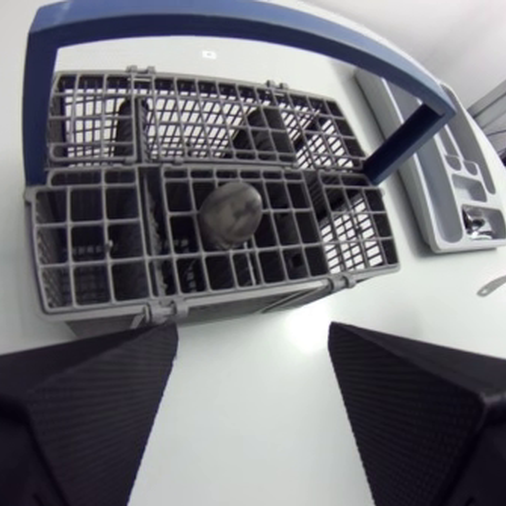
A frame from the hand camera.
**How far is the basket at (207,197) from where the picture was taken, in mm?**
About 164 mm.

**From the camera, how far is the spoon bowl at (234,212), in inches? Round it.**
About 6 in from the camera.

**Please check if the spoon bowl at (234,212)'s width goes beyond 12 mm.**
yep

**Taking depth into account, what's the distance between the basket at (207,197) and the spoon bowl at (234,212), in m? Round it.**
Somewhere around 0.02 m.

